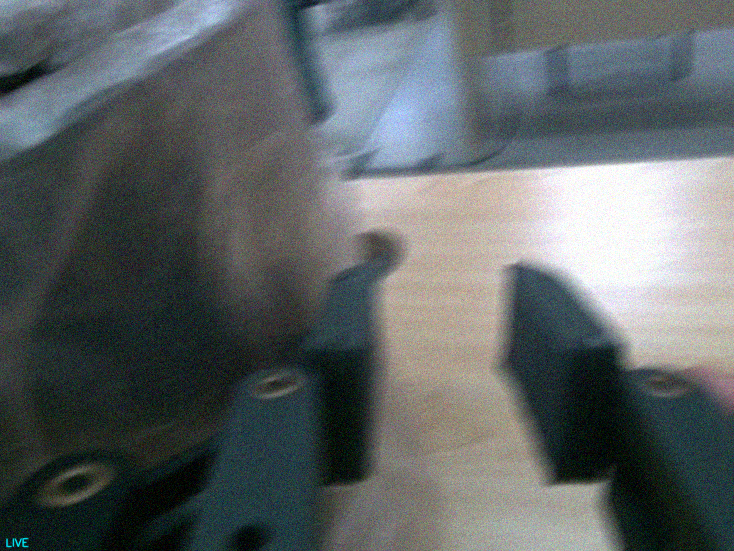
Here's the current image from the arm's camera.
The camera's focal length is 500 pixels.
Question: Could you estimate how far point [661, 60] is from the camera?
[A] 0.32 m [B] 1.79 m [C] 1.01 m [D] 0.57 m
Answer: B

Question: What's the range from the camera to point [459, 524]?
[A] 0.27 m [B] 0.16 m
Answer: B

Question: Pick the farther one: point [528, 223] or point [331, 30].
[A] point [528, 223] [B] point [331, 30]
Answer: B

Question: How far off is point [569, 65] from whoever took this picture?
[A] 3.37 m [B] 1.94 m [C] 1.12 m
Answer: B

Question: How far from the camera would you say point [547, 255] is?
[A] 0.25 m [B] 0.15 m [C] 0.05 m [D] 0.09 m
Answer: A

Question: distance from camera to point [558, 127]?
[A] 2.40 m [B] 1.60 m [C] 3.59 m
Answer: B

